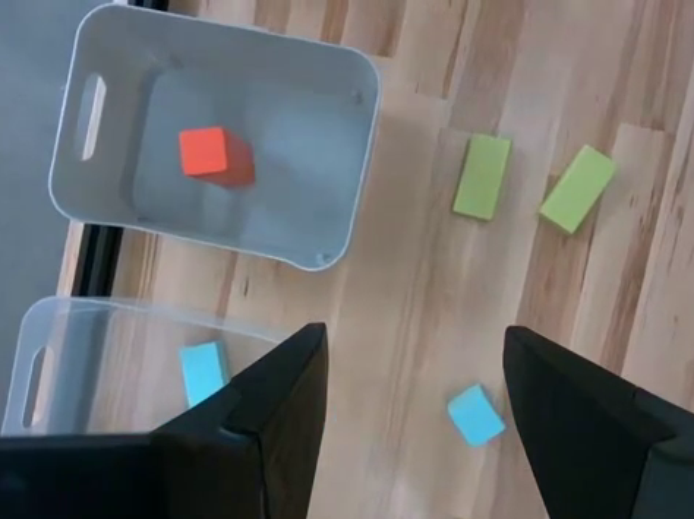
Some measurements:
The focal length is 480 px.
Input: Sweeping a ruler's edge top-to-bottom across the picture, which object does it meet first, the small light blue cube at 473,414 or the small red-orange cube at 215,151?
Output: The small red-orange cube
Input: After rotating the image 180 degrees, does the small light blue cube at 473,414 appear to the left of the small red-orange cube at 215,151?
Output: Yes
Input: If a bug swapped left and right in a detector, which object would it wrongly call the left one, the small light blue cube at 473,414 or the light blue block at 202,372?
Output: The small light blue cube
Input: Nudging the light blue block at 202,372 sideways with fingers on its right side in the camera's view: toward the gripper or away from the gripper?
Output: Away from the gripper
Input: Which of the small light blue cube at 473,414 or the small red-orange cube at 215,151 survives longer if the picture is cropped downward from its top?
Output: The small light blue cube
